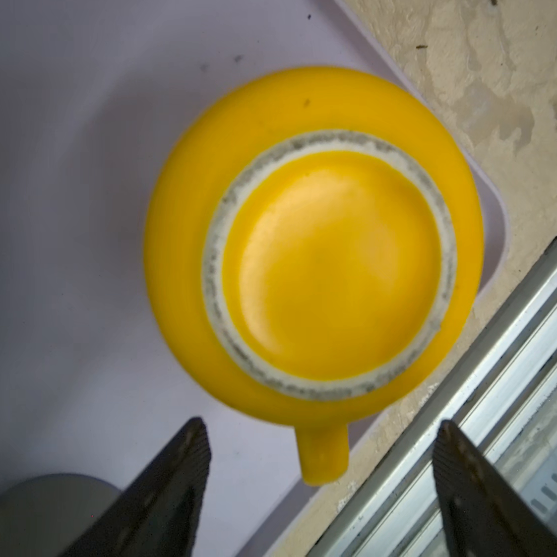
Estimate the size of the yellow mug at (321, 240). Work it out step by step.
Physical span ≈ 7.2 cm
Opposite edges: (194, 378), (435, 118)
Span in the image = √((435 − 194)² + (378 − 118)²) = 355 px
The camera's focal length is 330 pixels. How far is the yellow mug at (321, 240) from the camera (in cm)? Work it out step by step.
Distance = focal length × physical span ÷ span in the image = 330 × 7.2 ÷ 355 = 6.7 cm
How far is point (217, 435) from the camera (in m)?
0.171
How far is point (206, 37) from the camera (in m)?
0.139
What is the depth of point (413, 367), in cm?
7.4
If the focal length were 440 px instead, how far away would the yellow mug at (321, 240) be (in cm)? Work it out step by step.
Distance = focal length × physical span ÷ span in the image = 440 × 7.2 ÷ 355 = 8.9 cm
